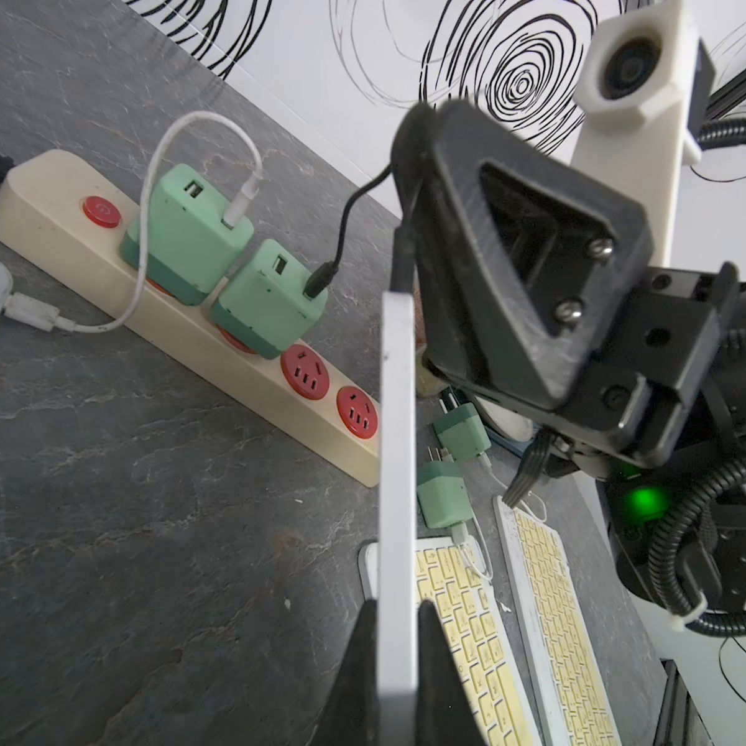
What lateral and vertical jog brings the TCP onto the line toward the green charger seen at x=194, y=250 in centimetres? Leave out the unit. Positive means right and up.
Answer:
(-9.2, +5.1)
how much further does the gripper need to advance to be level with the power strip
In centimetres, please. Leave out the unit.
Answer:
12.8
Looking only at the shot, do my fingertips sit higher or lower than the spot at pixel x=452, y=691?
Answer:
higher
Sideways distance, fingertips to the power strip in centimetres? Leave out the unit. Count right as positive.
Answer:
-14.6
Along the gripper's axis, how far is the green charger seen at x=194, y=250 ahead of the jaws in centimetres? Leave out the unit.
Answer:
12.9
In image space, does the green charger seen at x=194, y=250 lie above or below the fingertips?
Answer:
above
